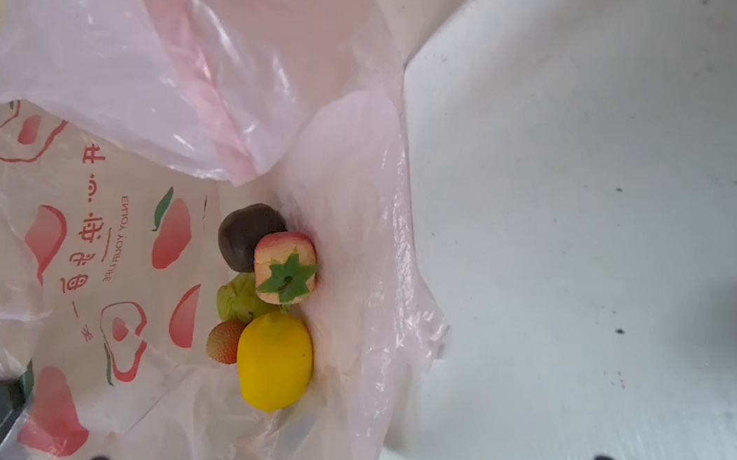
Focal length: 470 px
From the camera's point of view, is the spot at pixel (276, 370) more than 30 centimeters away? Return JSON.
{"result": true}
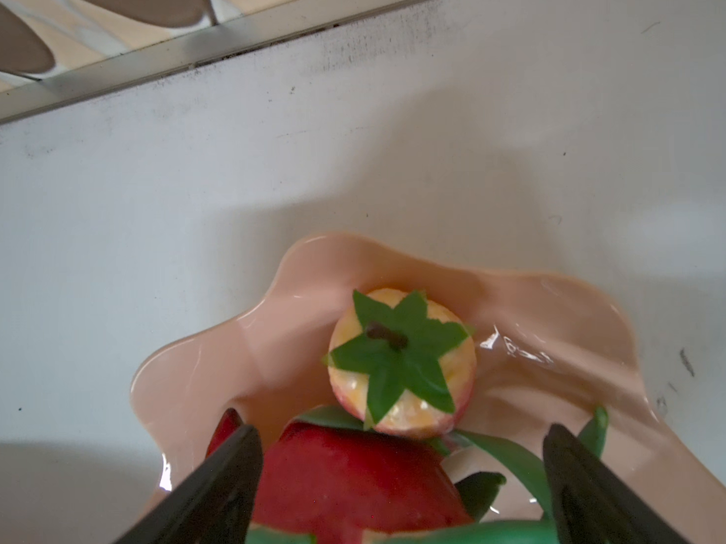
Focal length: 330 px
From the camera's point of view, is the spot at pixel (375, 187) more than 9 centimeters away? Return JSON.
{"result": true}
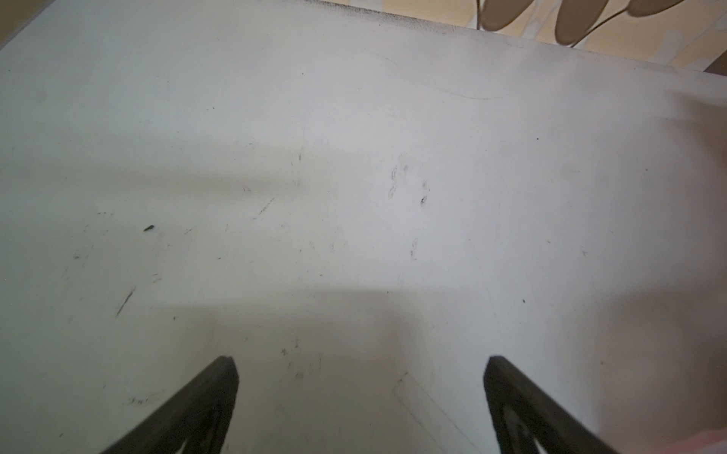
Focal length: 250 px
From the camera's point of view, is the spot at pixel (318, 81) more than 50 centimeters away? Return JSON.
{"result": false}
